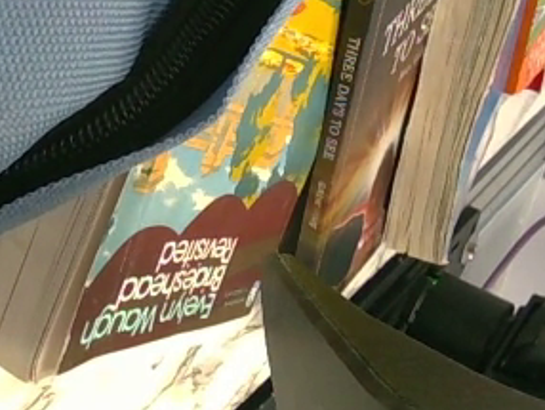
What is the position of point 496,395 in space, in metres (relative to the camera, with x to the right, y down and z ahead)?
(0.023, 0.020, 0.085)

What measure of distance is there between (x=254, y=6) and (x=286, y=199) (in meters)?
0.13

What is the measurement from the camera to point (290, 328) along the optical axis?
0.407ft

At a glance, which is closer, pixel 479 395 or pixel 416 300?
pixel 479 395

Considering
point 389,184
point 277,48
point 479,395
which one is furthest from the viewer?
point 389,184

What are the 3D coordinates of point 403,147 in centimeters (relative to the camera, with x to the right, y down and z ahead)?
(6.1, -2.8, 37.5)

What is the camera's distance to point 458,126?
1.164 ft

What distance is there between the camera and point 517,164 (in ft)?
2.26

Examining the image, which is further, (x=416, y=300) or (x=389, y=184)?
(x=416, y=300)

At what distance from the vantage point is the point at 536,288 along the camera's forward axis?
2.865 feet

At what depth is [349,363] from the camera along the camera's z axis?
9.3cm

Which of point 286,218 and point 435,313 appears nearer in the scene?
point 286,218

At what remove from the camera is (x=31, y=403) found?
0.23 metres

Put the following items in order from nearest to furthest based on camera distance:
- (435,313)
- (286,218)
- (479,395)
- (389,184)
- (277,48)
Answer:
(479,395)
(277,48)
(286,218)
(389,184)
(435,313)

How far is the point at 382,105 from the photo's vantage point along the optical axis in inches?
12.19

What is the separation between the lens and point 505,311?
21.00 inches

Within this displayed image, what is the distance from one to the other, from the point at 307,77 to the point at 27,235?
4.40 inches

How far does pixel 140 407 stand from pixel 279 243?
0.09 meters

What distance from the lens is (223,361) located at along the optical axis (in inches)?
13.74

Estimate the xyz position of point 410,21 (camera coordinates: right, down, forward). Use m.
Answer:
(0.051, -0.069, 0.290)

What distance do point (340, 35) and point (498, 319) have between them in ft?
1.06

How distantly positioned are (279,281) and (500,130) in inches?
19.68

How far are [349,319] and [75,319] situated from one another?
9.3 centimetres
